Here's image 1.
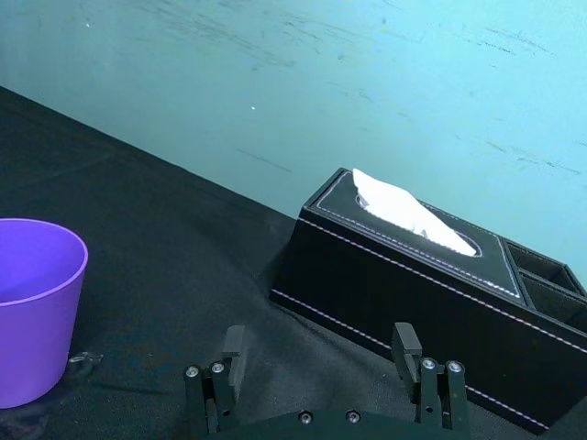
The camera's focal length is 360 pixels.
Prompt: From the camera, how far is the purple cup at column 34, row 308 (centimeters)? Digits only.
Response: 15.0

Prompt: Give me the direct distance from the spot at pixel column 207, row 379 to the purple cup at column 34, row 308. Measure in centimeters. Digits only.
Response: 7.9

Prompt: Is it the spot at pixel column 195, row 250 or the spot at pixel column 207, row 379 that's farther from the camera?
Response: spot at pixel column 195, row 250

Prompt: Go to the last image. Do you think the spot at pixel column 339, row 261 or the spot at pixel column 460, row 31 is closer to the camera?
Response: spot at pixel column 339, row 261

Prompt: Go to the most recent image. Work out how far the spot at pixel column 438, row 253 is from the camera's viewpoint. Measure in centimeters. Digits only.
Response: 27.7

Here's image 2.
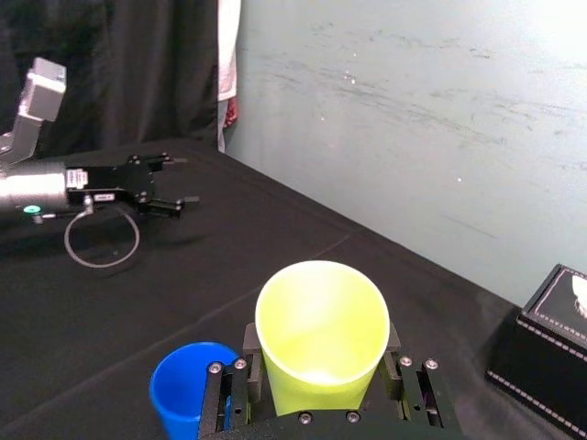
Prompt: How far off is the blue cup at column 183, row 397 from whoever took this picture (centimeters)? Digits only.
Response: 29.0

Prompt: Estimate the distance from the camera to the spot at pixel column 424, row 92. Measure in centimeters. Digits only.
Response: 75.9

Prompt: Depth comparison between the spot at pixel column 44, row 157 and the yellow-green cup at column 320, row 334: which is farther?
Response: spot at pixel column 44, row 157

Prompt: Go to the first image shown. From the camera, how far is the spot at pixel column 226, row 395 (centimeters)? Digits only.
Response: 14.5

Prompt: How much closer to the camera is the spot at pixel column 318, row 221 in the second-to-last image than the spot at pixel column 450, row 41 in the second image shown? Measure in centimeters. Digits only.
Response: 42.4

